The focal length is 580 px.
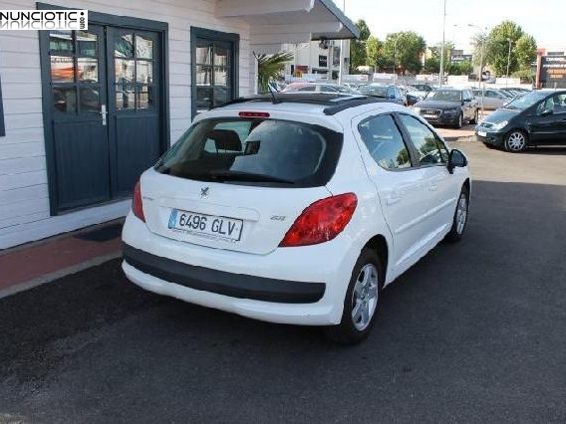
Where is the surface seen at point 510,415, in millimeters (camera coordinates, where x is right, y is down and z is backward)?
(1254, 1122, -3160)

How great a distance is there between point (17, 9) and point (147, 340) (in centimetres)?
355

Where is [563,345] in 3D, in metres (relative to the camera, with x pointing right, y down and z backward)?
(1.97, 0.94, -4.03)

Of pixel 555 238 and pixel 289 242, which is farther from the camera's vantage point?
pixel 555 238

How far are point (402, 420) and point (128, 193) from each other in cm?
511

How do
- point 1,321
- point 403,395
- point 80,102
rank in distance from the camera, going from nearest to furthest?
point 403,395, point 1,321, point 80,102

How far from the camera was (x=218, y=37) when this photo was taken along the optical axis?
839 centimetres

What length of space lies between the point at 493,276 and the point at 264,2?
478cm

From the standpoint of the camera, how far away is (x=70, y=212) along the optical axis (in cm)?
640

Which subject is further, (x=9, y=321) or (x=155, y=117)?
(x=155, y=117)

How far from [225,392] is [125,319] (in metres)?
1.32

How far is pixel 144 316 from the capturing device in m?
4.42

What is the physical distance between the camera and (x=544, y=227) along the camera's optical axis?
24.4 feet

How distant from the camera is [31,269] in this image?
5.25 m

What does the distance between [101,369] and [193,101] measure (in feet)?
16.9

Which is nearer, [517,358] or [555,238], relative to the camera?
[517,358]

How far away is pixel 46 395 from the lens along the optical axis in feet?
10.9

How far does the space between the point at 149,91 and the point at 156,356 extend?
455 cm

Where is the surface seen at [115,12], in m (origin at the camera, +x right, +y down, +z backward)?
(-1.91, -2.27, -6.62)

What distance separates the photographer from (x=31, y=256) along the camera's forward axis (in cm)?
560

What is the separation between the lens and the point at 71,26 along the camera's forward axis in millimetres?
6066

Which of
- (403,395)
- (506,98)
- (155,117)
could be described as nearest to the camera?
(403,395)

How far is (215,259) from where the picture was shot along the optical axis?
140 inches
